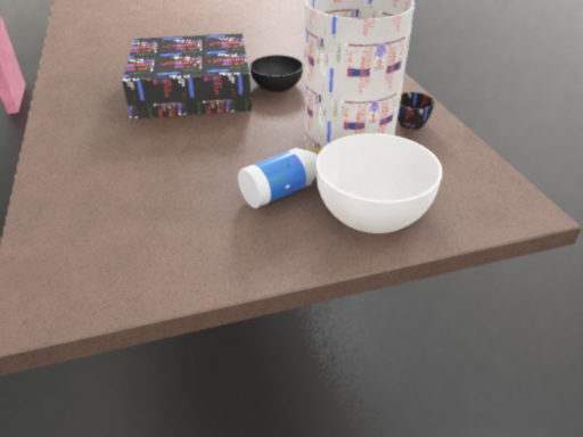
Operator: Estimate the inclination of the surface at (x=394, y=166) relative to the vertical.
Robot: approx. 23°
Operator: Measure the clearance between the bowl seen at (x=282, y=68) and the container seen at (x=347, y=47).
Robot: approx. 114 mm
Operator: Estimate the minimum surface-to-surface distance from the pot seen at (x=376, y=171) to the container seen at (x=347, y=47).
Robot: approx. 18 mm
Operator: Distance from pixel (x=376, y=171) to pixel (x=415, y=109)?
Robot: approx. 146 mm
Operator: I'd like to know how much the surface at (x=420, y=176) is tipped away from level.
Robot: approx. 71°
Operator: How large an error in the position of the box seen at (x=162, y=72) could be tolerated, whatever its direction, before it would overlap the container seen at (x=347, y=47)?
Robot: approx. 114 mm
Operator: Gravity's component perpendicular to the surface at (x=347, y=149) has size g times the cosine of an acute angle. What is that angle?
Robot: approx. 84°
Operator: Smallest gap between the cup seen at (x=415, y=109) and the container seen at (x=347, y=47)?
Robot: approx. 22 mm
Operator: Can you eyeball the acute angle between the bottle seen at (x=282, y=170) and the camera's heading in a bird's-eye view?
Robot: approx. 54°
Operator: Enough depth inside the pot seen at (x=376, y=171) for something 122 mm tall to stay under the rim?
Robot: no
